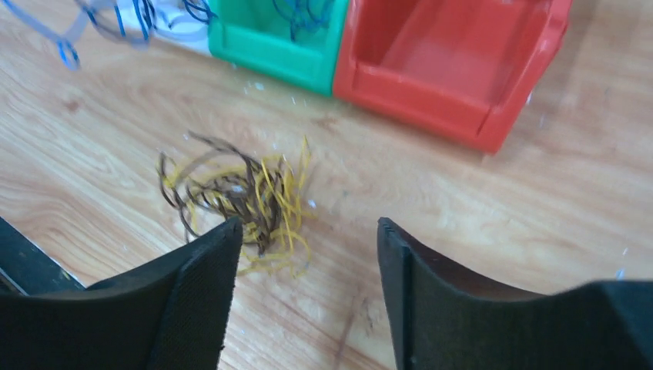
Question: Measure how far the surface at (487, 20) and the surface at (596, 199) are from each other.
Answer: Close to 16.8 cm.

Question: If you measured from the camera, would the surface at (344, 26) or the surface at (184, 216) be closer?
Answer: Looks like the surface at (344, 26).

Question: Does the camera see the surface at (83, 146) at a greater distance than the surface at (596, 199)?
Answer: yes

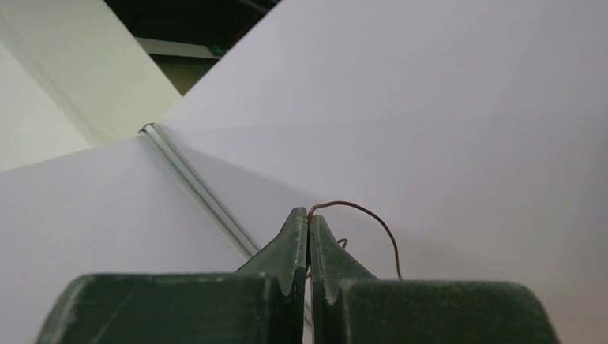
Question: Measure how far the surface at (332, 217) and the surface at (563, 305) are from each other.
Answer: Close to 50.1 cm.

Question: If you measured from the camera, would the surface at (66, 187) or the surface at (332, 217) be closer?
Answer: Looks like the surface at (66, 187).

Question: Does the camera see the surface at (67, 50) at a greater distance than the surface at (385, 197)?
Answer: yes

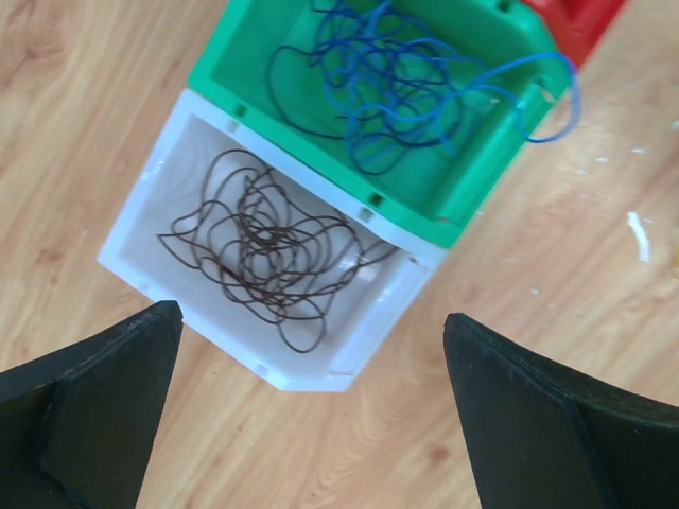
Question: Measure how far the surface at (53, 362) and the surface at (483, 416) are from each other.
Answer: Close to 9.9 cm.

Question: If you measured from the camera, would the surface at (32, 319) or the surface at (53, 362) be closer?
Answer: Looks like the surface at (53, 362).

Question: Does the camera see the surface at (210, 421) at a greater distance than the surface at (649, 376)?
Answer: yes

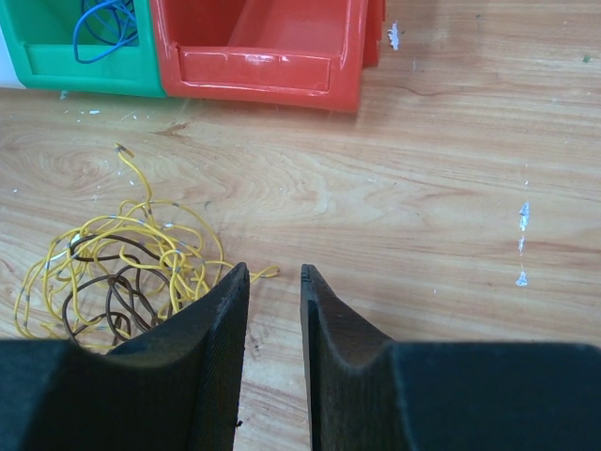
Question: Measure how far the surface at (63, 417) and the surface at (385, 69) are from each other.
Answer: Close to 25.6 cm.

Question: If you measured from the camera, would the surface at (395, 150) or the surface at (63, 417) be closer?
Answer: Looks like the surface at (63, 417).

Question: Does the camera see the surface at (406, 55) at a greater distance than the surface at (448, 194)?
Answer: yes

